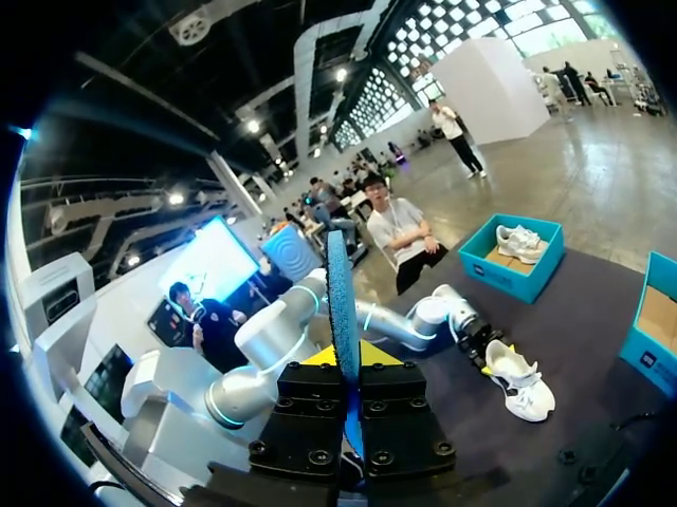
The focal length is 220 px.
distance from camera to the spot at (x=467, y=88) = 394 cm
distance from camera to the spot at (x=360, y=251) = 389 cm
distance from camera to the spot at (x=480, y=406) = 45 cm
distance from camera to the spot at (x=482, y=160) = 415 cm
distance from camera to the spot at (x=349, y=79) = 542 cm
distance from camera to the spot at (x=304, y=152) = 668 cm
